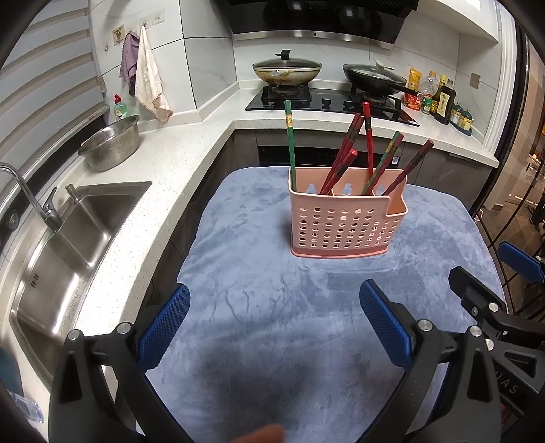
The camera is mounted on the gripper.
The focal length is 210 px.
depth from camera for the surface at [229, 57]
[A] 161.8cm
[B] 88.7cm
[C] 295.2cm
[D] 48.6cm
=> B
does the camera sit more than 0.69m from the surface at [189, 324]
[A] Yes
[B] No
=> B
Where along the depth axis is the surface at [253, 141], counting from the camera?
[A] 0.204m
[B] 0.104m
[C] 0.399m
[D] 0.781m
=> D
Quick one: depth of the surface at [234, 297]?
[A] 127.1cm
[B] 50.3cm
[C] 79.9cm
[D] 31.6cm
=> D
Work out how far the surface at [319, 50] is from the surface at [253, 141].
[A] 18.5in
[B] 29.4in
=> B
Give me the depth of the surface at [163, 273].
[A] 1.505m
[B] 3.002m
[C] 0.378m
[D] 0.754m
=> C
